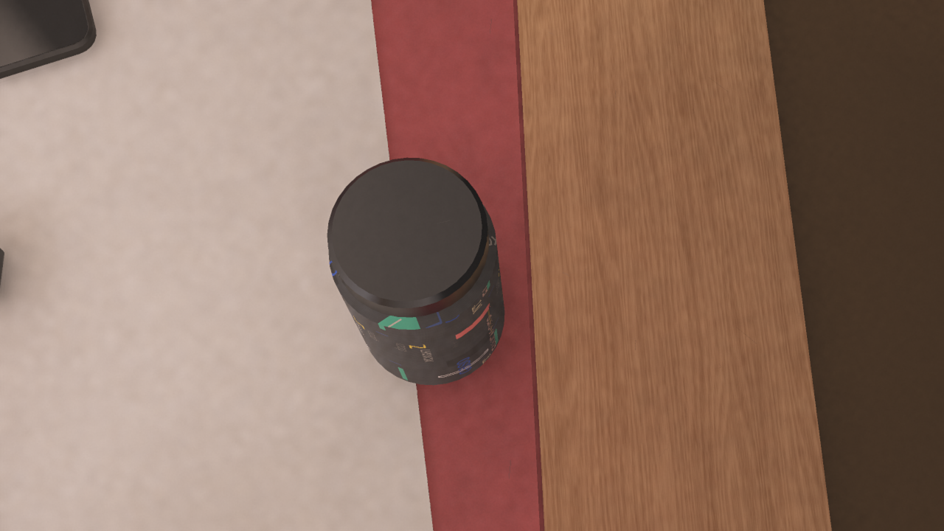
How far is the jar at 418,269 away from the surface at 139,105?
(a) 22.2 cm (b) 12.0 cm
a
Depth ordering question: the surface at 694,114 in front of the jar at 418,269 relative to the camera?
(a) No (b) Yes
a
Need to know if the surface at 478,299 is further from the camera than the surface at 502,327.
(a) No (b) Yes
a
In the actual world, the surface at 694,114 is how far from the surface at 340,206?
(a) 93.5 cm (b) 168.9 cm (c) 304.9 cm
a
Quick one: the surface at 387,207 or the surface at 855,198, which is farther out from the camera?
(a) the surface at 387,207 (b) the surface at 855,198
b
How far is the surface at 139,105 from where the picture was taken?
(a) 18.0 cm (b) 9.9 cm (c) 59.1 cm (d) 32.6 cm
c
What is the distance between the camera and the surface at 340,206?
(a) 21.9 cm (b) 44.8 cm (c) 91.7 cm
b
